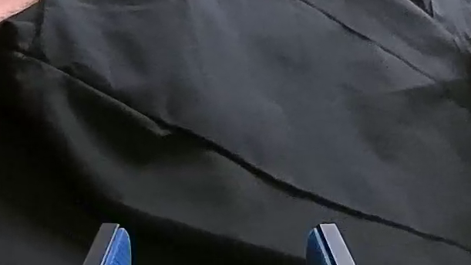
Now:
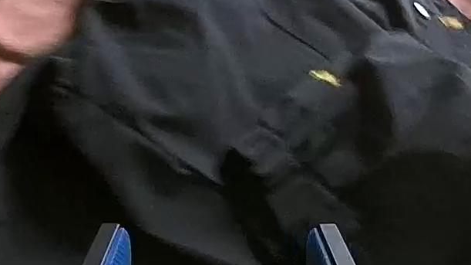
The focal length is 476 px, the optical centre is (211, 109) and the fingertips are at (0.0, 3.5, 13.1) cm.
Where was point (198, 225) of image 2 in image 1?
[179, 195]
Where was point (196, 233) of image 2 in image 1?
[177, 204]
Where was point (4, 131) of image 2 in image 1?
out of view
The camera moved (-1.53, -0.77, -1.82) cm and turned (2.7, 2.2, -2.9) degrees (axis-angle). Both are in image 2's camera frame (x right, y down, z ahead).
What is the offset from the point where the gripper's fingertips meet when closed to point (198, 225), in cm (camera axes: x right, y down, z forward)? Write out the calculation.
Same point in image 1: (179, 195)
Lens distortion: small
With the camera's turn undone = (179, 195) rotated by (-2.7, -2.2, 2.9) degrees = (155, 216)
Parallax in x = 155 − 198 = -43 px
Pixels from centre = 155 − 211 = -56 px
Depth = (focal length × move right − pixels from centre × move ahead) / parallax = (476 × (-1.53) − (-56) × (-1.82)) / (-43) = (-728.28 − 101.92) / (-43) = -830.2 / (-43) = 19.3 cm
Right of the camera = (x − centre x) × depth / focal length = (198 − 211) × 19.3 / 476 = -0.5 cm
Down from the camera = (y − centre y) × depth / focal length = (225 − 109) × 19.3 / 476 = 4.7 cm
From the fingertips = (right, down, depth) − fingertips = (-0.5, 4.7, 19.3) − (0.0, 3.5, 13.1) = (-0.5, 1.2, 6.2) cm
Between the fingers? no
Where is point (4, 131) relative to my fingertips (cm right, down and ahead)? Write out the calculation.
Same point in image 1: out of view, so can't triangulate
Depth ≈ 16.3 cm
Right of the camera ≈ -7.6 cm
Down from the camera ≈ 0.8 cm
From the fingertips = (right, down, depth) − fingertips = (-7.6, 0.8, 16.3) − (0.0, 3.5, 13.1) = (-7.6, -2.7, 3.2) cm
Between the fingers? no
